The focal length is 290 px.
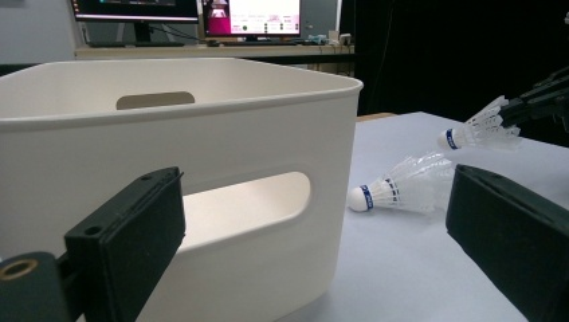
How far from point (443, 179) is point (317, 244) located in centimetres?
19.9

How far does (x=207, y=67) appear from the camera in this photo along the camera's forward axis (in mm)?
343

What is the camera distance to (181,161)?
0.365ft

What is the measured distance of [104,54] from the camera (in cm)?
118.7

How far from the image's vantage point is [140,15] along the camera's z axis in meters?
1.496

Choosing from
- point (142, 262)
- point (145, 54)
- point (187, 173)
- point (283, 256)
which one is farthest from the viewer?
point (145, 54)

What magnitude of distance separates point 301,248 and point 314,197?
0.106 feet

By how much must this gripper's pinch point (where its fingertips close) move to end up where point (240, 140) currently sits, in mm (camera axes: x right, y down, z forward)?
(-28, -16, 7)

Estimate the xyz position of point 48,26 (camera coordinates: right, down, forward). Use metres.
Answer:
(-0.898, -0.514, 1.100)

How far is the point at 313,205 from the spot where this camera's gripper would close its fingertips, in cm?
4.8

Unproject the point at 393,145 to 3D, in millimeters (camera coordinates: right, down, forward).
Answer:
(189, -27, 504)

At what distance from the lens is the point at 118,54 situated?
1207mm

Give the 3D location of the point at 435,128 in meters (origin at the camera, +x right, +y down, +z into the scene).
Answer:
(0.310, -0.068, 0.598)

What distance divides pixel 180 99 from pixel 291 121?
0.825 feet

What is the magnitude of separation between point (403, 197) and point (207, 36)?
1.699 m

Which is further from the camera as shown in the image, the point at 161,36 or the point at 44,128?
the point at 161,36

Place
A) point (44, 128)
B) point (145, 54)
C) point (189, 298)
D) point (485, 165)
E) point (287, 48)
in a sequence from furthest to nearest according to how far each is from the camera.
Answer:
point (287, 48), point (145, 54), point (485, 165), point (189, 298), point (44, 128)

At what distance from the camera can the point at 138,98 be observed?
32.0 centimetres

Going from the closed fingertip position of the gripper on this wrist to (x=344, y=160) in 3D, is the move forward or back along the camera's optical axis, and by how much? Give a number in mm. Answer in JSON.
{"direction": "forward", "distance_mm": 47}

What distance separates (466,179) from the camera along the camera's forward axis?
0.277 ft

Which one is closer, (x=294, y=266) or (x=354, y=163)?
(x=294, y=266)

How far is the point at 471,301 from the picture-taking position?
205 mm

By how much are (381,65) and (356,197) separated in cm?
141.3

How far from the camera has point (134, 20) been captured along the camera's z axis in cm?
150.5

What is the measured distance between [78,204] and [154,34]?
2121mm

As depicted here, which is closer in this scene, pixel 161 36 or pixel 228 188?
pixel 228 188

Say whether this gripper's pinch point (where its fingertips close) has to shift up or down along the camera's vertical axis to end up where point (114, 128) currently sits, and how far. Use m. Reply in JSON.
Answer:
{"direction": "up", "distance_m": 0.018}
